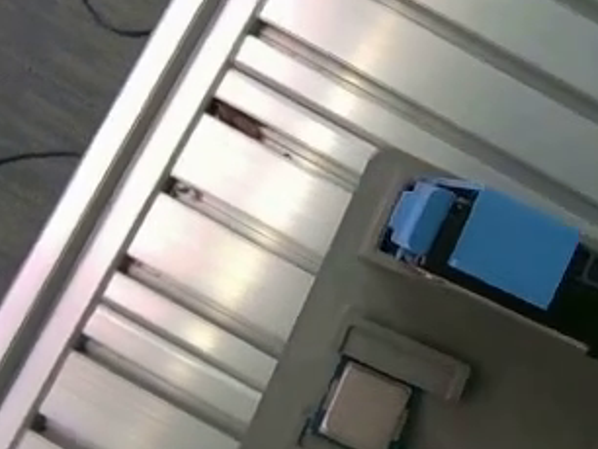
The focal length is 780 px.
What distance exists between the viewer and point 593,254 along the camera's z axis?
0.181 metres

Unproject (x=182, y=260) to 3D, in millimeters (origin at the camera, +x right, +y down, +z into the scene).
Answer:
(-50, 16, 350)

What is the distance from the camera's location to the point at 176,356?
351 mm

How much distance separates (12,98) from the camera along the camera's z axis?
4.059 ft

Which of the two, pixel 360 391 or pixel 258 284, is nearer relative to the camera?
pixel 360 391

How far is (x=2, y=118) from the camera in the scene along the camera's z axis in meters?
1.239

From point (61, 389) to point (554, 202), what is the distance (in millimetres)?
232

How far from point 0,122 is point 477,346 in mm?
1076

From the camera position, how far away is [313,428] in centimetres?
32.4

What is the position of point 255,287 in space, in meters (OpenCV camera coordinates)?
(-0.019, 0.028, 0.347)

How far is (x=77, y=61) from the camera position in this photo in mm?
1228

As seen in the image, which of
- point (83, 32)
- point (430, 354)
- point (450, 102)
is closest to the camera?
point (430, 354)

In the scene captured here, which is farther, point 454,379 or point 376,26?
point 376,26

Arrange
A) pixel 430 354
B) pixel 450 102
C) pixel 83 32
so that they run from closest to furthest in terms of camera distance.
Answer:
1. pixel 430 354
2. pixel 450 102
3. pixel 83 32

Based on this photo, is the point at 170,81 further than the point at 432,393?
Yes

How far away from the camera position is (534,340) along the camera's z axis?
0.324 meters

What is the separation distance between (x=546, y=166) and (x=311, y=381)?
0.139m

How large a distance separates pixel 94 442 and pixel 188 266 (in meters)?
0.087

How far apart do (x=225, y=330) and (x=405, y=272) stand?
0.084 metres

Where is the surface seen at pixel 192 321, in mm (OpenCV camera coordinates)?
(-46, 42, 350)

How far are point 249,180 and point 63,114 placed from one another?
0.957 m

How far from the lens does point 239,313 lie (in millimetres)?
348

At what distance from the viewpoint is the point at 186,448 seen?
0.350 m
